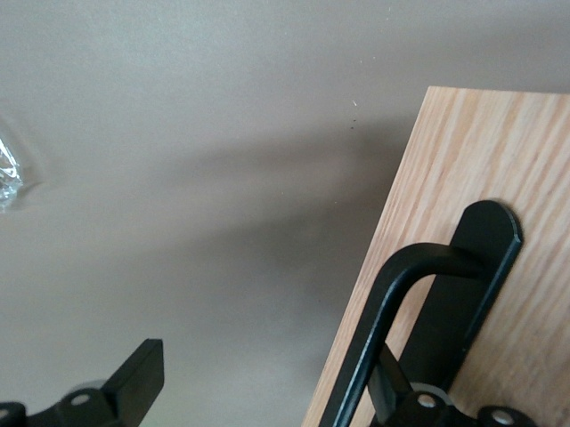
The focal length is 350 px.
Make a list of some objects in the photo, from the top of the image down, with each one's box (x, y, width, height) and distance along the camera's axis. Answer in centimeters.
- wooden board with handle: [303, 87, 267, 340], 14.9 cm
- clear plastic wrapper: [0, 139, 23, 73], 31.0 cm

